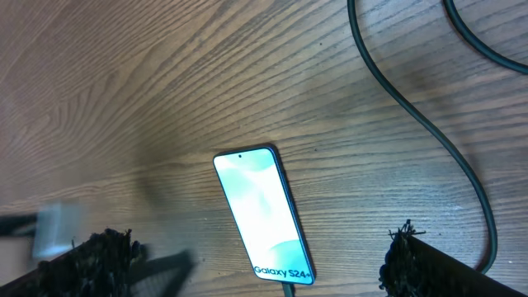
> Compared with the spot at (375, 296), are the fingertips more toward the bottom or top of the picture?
Top
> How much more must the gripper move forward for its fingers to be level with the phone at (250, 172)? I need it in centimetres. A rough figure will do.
Approximately 16 cm
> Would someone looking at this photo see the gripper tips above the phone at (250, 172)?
No
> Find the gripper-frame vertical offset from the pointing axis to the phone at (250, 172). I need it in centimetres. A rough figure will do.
Down 6 cm
